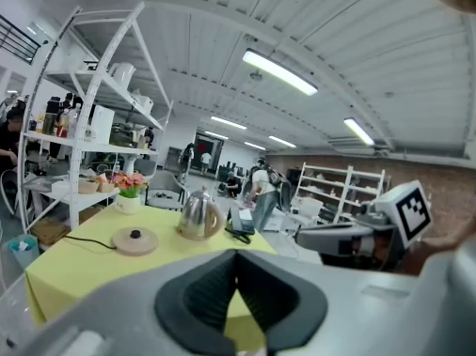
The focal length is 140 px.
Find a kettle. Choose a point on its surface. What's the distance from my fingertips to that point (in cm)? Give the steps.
Where the fingertips would meet: at (240, 245), depth ≈ 11.0 cm
Kettle: at (201, 215), depth ≈ 55.8 cm
Forward = object depth − fingertip depth = 55.8 − 11.0 = 44.8 cm
Right of the fingertips ≈ -12.3 cm
Down from the fingertips ≈ 8.9 cm
Straight-line distance = √(forward² + right² + down²) = √(44.8² + (-12.3)² + 8.9²) = 47.3 cm
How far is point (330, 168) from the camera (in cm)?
407.7
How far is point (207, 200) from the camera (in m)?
0.576
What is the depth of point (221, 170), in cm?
517.2
